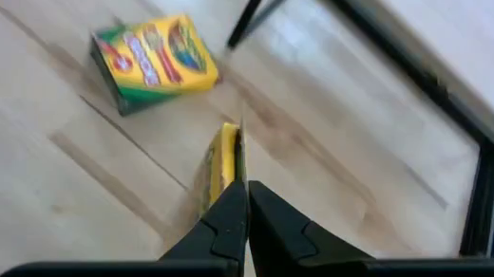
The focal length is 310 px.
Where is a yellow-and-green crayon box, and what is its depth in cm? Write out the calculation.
Pixel: (151, 56)
Endpoints: (103, 75), (203, 45)
Size in the image = √((203 − 103)² + (75 − 45)²) = 104 px
True size ≈ 10.4 cm
Distance = focal length × true size / size in the image = 310 × 10.4 / 104 = 31.0 cm
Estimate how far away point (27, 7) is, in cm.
28.8
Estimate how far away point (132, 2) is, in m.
0.33
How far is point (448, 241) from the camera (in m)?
0.38
